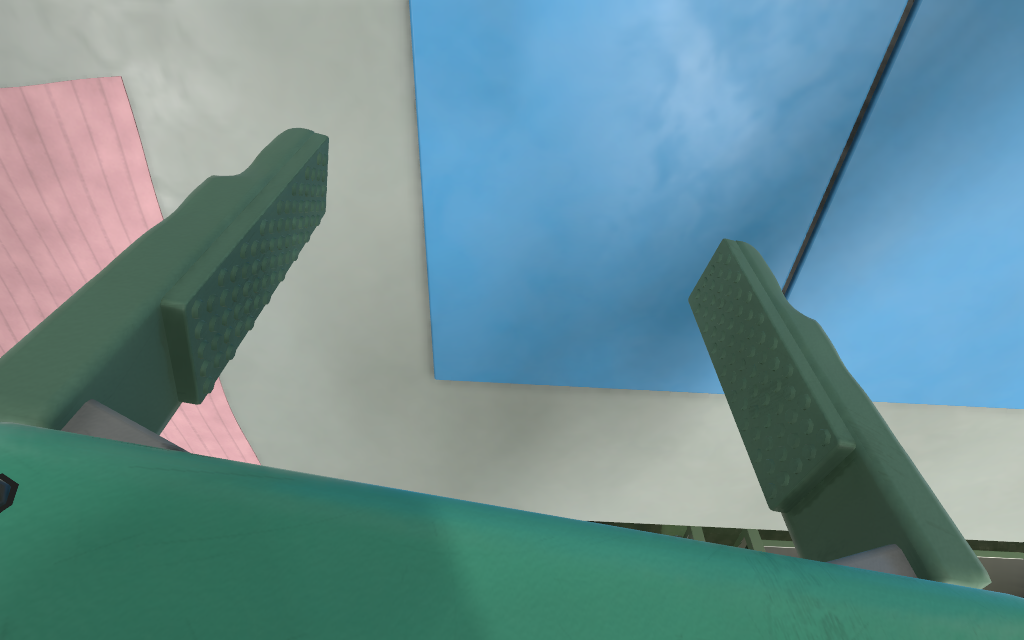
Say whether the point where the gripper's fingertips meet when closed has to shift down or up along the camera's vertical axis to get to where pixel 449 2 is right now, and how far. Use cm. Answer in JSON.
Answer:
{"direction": "up", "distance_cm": 12.0}

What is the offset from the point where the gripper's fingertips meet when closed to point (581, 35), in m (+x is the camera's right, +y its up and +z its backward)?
(0.029, 0.109, -0.107)

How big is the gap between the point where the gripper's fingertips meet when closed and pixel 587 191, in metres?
0.167

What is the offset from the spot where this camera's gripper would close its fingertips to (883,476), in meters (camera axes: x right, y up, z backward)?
(0.056, -0.050, 0.059)

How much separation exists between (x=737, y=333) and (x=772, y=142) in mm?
199

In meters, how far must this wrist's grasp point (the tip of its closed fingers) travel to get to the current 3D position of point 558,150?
0.158

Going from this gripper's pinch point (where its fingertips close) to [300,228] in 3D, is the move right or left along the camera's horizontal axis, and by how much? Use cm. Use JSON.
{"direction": "left", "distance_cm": 5.2}

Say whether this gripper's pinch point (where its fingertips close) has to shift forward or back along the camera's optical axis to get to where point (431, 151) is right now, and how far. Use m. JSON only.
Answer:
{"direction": "forward", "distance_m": 0.144}

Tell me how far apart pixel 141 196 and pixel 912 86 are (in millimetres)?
420

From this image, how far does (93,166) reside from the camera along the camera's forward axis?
0.996ft

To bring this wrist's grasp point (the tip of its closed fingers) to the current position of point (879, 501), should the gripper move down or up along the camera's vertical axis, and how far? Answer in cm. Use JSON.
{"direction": "down", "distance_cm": 5.4}

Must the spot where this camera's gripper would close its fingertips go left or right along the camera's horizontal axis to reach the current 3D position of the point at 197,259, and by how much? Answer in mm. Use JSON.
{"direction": "left", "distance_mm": 53}

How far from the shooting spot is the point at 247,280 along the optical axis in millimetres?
98

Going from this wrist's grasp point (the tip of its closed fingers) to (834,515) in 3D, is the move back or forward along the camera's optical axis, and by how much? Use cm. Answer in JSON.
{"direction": "back", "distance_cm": 5.2}

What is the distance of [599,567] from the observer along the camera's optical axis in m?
0.047

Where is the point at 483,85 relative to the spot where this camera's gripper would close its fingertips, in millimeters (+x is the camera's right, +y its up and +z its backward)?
(-18, 92, -123)

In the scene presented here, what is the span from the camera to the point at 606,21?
0.812 feet

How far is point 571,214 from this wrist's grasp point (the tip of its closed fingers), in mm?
172

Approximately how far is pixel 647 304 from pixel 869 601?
303 mm

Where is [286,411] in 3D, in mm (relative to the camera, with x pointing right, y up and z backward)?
(-182, -74, -430)
